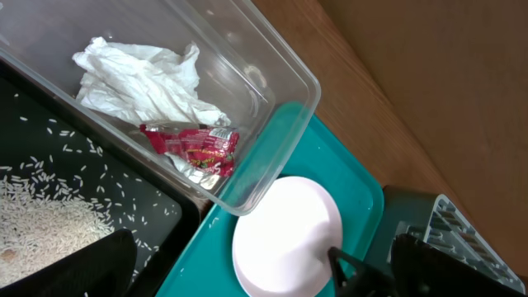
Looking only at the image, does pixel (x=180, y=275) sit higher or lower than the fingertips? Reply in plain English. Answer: In the image, pixel (x=180, y=275) appears lower than the fingertips.
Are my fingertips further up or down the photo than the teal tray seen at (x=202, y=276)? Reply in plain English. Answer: The fingertips are further up in the photo.
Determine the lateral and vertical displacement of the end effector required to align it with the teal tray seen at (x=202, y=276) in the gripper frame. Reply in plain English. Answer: The gripper should go 8.1 cm to the left and 22.5 cm down.
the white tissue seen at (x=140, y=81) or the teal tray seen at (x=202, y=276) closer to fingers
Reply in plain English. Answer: I'd say the white tissue.
